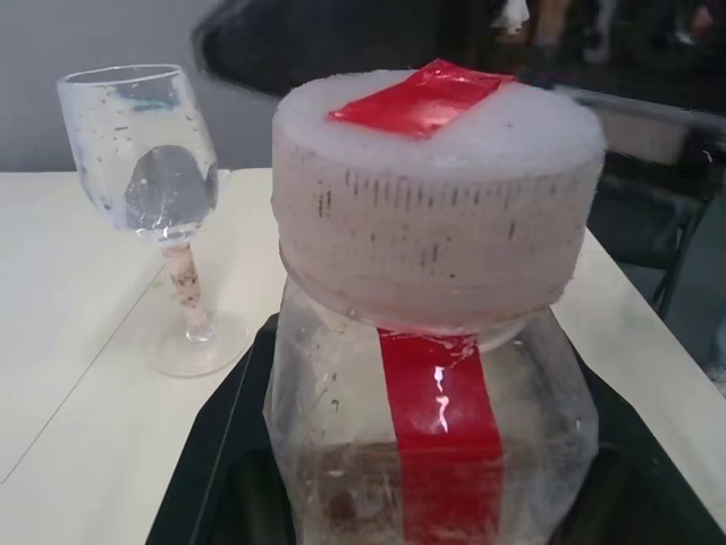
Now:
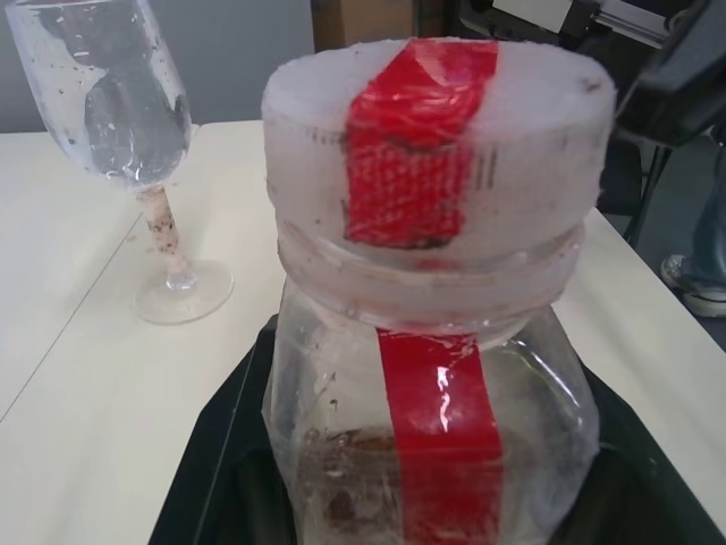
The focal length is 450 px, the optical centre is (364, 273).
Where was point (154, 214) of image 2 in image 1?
[178, 269]
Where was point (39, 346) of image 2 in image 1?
[58, 393]
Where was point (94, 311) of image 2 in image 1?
[114, 359]
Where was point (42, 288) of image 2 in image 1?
[66, 333]
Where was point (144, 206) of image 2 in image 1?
[169, 261]
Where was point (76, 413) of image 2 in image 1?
[87, 467]
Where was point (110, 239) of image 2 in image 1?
[135, 285]
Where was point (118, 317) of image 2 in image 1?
[136, 367]
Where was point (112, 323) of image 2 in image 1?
[130, 372]
